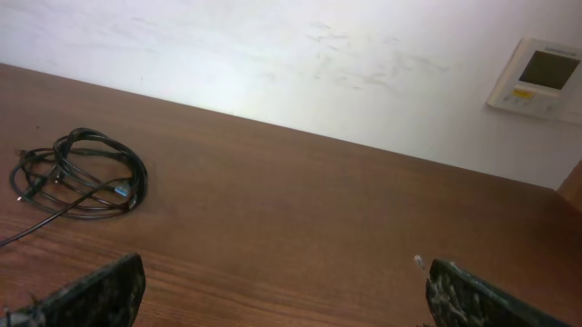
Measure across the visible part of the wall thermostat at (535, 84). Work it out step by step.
Real span ≈ 12.8 cm
Endpoints: (529, 114), (545, 42)
Span in pixels = √((545 - 529)² + (114 - 42)²) = 74 px
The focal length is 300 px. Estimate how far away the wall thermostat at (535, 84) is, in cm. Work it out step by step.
Distance = focal length × real span / span in pixels = 300 × 12.8 / 74 = 51.9 cm
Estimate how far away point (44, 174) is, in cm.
35.3
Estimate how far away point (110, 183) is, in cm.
36.4
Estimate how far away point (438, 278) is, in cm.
8.8
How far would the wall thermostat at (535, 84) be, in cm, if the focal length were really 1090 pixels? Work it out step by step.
Distance = focal length × real span / span in pixels = 1090 × 12.8 / 74 = 188.5 cm
